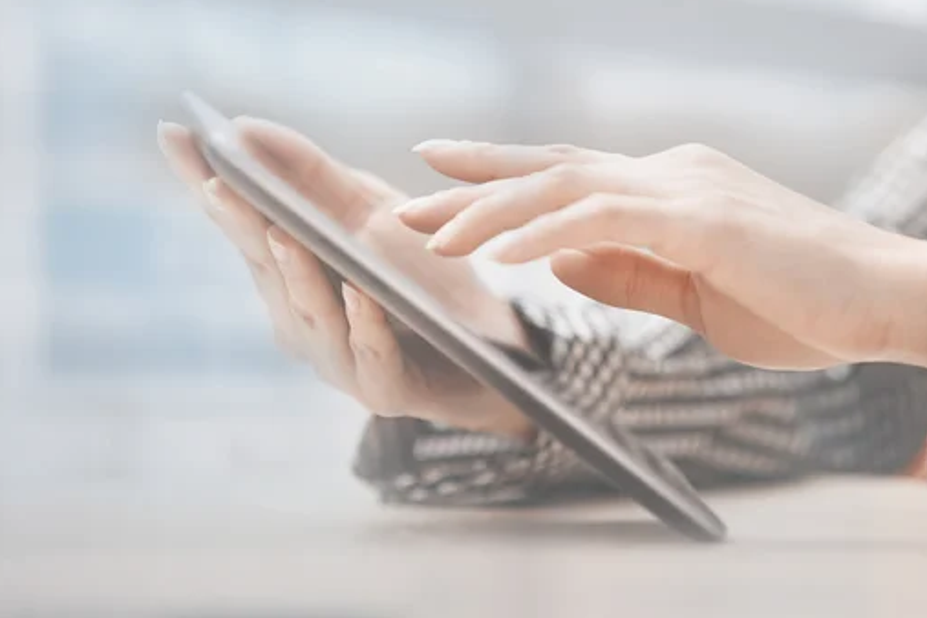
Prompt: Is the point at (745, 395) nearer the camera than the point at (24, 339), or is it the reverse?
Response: the point at (24, 339)

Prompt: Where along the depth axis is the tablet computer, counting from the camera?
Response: 527 millimetres

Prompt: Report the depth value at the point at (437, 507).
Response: 572 millimetres

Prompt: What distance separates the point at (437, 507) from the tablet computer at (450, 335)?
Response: 79 millimetres

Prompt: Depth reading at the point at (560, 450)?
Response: 571 millimetres

